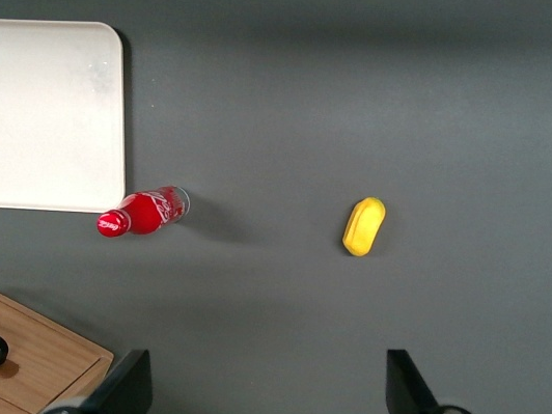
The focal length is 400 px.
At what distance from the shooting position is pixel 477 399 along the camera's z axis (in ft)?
1.96

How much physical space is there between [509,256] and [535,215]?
0.227 feet

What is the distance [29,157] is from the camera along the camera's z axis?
0.61 metres

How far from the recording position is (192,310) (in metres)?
0.62

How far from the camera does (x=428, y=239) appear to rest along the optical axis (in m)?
0.57

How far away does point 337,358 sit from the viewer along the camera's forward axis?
1.992 ft

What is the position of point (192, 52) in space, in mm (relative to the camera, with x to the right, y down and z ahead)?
(-116, -216, 569)

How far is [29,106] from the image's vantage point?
23.53 inches

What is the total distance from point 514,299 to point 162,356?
1.792ft

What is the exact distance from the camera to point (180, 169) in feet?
1.94

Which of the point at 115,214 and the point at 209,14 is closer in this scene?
the point at 115,214

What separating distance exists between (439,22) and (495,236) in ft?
1.01

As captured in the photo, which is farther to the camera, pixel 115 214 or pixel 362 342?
pixel 362 342

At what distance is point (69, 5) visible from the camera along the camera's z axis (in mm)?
576

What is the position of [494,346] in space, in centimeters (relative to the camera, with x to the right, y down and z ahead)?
(33.2, 21.1, 58.5)

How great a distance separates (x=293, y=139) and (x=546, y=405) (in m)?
0.56

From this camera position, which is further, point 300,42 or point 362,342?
point 362,342

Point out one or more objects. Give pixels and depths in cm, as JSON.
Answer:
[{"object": "wooden drawer cabinet", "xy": [15, 356], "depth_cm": 54.0}]
